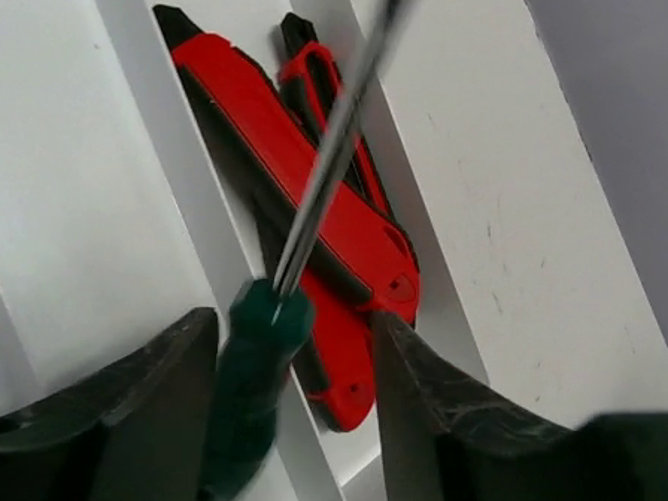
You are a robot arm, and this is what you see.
the white tray @ (27, 118) from gripper fingertips: 0.125 m
fingertip approach offset of the red utility knives @ (281, 148): 0.096 m
end effector lateral offset to the red utility knives @ (281, 148): left: 0.008 m
